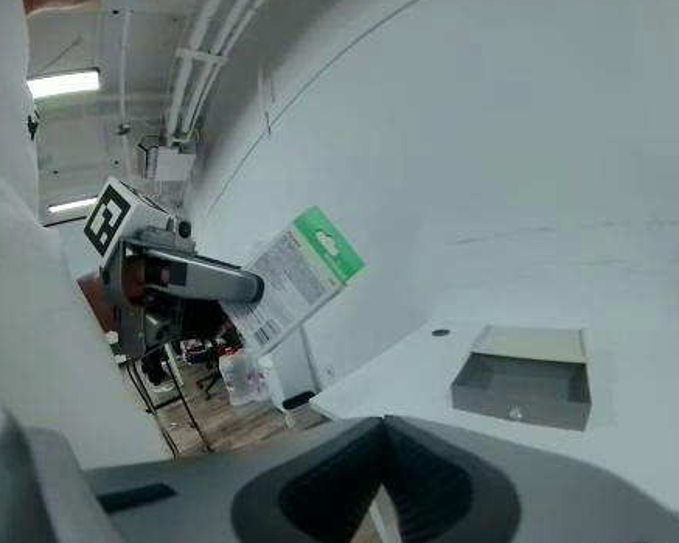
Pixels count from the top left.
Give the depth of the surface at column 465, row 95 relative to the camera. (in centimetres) 59.7 centimetres
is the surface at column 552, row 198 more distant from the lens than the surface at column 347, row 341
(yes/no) no
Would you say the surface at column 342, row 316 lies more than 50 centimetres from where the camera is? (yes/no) yes
